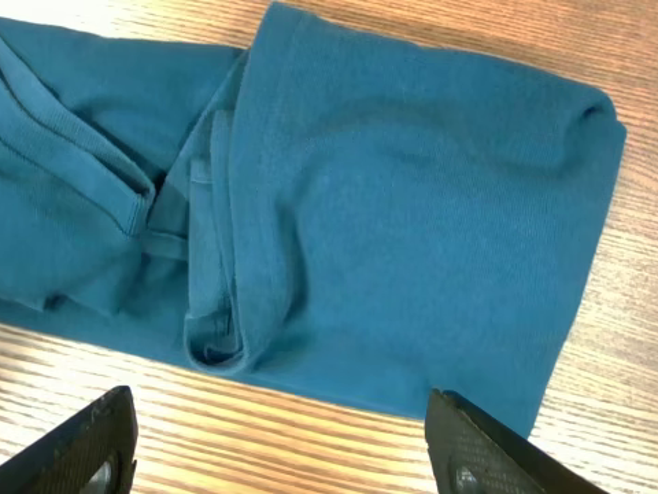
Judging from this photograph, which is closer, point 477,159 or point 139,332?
point 477,159

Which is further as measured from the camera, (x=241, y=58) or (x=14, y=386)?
(x=14, y=386)

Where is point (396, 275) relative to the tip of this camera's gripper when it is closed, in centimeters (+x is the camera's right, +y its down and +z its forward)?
(3.9, -2.2, 11.2)

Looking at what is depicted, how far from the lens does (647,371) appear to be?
26.4 centimetres

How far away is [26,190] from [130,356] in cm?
11.0

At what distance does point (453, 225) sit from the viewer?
0.650 feet

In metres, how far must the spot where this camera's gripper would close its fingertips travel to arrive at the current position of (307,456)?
0.193

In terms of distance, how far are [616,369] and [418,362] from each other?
0.123 metres

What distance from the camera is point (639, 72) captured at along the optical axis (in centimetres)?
24.4

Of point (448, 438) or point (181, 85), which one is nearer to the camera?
point (448, 438)

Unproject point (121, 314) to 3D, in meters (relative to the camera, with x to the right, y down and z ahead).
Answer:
(-0.115, 0.038, 0.237)

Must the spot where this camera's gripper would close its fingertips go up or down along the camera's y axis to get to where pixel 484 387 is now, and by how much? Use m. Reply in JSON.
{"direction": "down", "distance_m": 0.036}

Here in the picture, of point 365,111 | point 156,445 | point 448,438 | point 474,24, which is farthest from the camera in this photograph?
point 156,445

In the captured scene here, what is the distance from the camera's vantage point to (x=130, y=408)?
90 millimetres

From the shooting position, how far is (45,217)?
0.202 metres

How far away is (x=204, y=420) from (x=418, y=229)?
0.558 ft

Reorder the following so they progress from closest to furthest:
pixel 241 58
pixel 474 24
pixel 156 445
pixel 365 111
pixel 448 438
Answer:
pixel 448 438 < pixel 365 111 < pixel 241 58 < pixel 474 24 < pixel 156 445

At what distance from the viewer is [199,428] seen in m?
0.261

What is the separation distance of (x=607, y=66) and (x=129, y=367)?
0.312 m

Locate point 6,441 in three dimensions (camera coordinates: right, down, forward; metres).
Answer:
(-0.201, 0.121, 0.259)

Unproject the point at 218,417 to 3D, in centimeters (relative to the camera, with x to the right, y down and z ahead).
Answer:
(-6.6, 10.2, 26.0)

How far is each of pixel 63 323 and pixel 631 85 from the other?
1.092ft

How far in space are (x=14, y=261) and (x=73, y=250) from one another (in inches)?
1.23

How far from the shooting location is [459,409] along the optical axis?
0.271 ft

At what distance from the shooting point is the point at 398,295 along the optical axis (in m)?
0.211

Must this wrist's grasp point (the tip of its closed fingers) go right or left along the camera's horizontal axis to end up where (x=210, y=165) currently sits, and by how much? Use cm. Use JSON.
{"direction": "left", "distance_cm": 4.7}

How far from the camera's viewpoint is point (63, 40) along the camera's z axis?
0.673 ft
